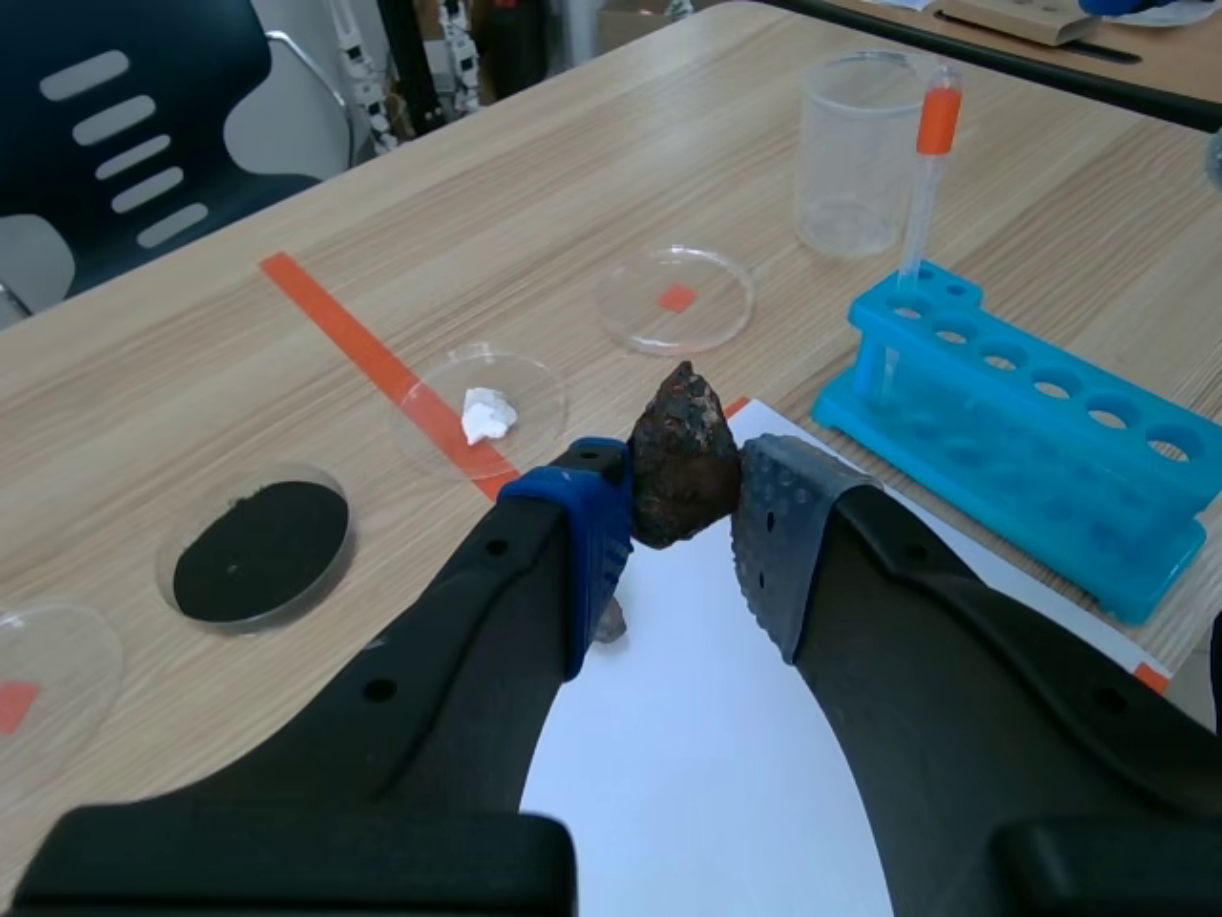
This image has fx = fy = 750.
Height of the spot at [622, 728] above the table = 0 inches
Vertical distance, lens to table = 11 inches
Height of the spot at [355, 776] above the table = 8 inches
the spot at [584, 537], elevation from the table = 7 inches
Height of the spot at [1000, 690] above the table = 8 inches
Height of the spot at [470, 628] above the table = 8 inches
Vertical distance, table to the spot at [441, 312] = 0 inches
